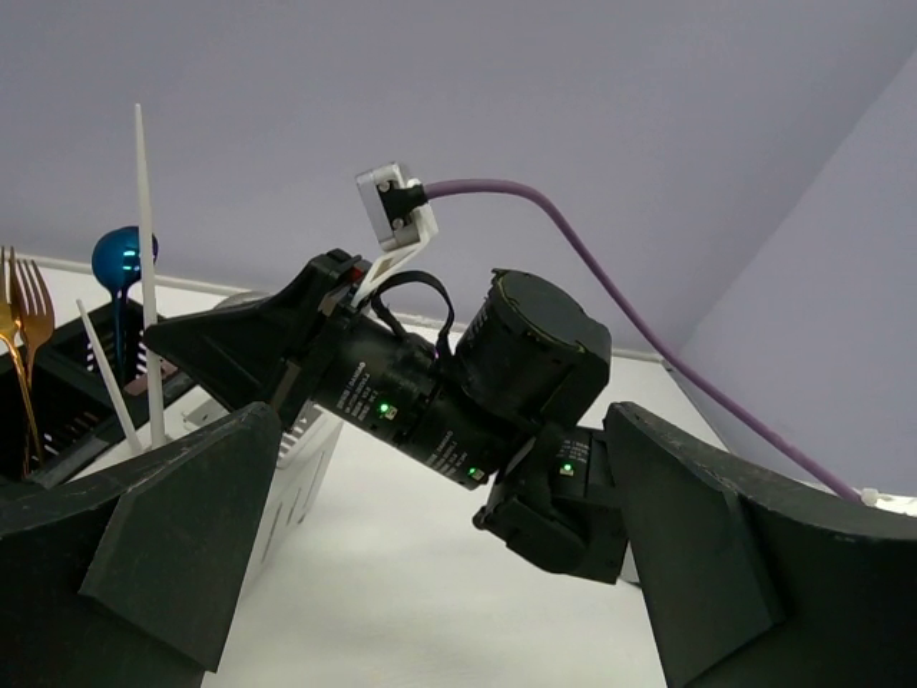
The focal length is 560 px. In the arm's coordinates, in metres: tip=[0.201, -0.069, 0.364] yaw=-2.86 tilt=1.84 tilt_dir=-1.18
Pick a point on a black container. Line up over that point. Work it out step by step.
Black container: pixel (75, 412)
Spot straight below the gripper: below the picture
Offset right in the picture ≈ -0.192 m
Offset up in the picture ≈ 0.190 m
Picture right, in the arm's axes = (cos(yaw), sin(yaw)) = (cos(-2.86), sin(-2.86)) = (-0.961, -0.278)
Picture up, in the arm's axes = (-sin(yaw), cos(yaw)) = (0.278, -0.961)
Move = offset right * picture right + offset up * picture up = -0.192 * (-0.961, -0.278) + 0.190 * (0.278, -0.961) = (0.237, -0.129) m
New position = tip + move = (0.201, -0.069) + (0.237, -0.129) = (0.438, -0.198) m
Length of the move = sqrt(0.237^2 + (-0.129)^2) = 0.270 m
Lined up before moving (within 0.02 m)? 0.270 >= 0.02, so no
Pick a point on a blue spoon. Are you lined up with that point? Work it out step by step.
Blue spoon: pixel (116, 254)
Spot straight below the gripper: below the picture
Offset right in the picture ≈ -0.219 m
Offset up in the picture ≈ 0.301 m
Picture right, in the arm's axes = (cos(yaw), sin(yaw)) = (cos(-2.86), sin(-2.86)) = (-0.961, -0.278)
Picture up, in the arm's axes = (-sin(yaw), cos(yaw)) = (0.278, -0.961)
Move = offset right * picture right + offset up * picture up = -0.219 * (-0.961, -0.278) + 0.301 * (0.278, -0.961) = (0.294, -0.228) m
New position = tip + move = (0.201, -0.069) + (0.294, -0.228) = (0.495, -0.297) m
Length of the move = sqrt(0.294^2 + (-0.228)^2) = 0.372 m
Lined up (within 0.02 m)? 0.372 >= 0.02, so no
